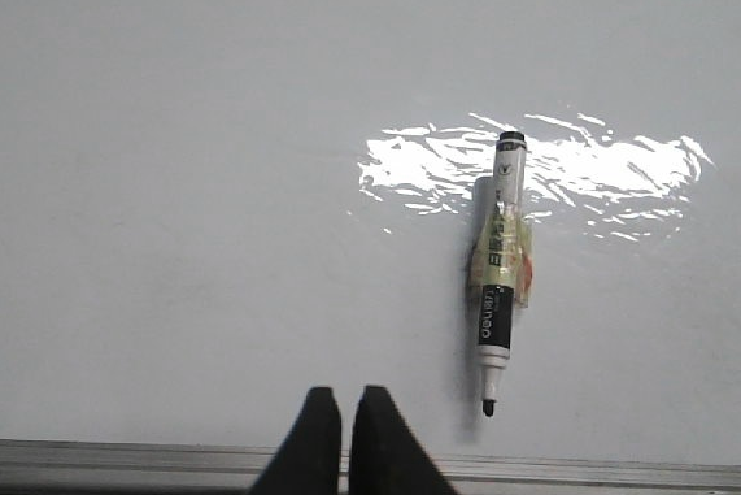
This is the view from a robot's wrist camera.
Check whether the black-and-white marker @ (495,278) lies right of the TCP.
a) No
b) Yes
b
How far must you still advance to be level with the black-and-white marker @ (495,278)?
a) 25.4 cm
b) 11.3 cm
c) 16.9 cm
c
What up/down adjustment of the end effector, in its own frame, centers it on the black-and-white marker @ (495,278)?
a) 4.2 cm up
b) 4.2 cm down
b
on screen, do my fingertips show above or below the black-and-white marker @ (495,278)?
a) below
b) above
a
